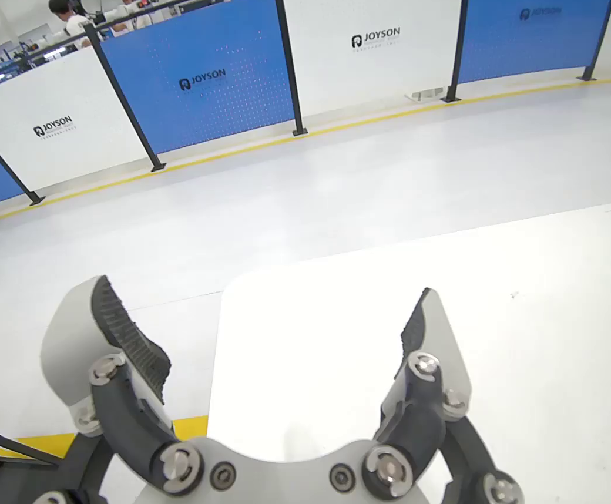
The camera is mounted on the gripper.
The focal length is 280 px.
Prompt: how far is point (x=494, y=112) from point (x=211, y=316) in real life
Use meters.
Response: 2.65

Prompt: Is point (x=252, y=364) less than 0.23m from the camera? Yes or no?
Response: No.

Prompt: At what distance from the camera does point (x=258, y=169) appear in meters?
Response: 2.28

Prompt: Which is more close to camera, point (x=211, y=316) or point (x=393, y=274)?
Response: point (x=393, y=274)

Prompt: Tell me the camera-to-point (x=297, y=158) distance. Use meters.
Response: 2.30

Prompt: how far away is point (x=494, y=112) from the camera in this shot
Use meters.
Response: 2.39

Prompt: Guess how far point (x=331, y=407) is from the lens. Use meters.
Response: 0.29

